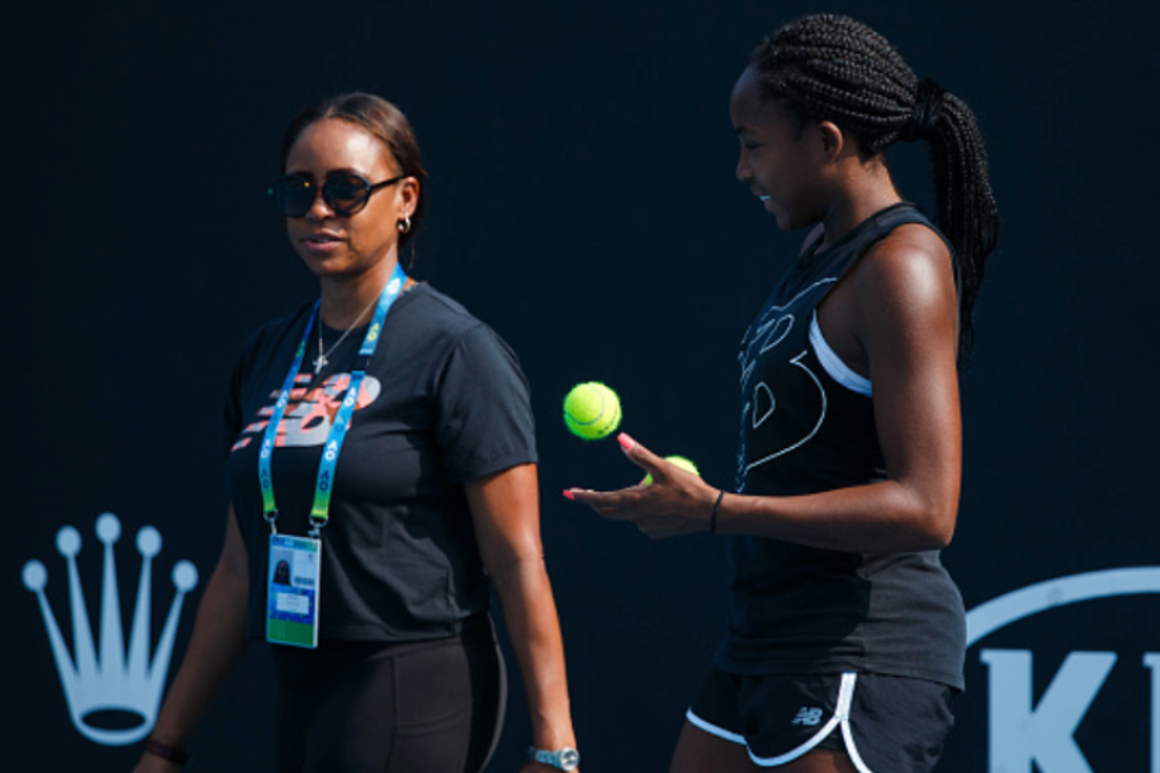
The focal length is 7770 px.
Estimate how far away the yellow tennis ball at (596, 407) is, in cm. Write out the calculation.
Edge pixels: (562, 411), (622, 411)
Physical span ≈ 7.0 cm
Apparent span = 622 − 562 = 60 px
Distance from the camera = focal length × physical span / apparent span = 7770 × 7.0 / 60 = 906.5 cm
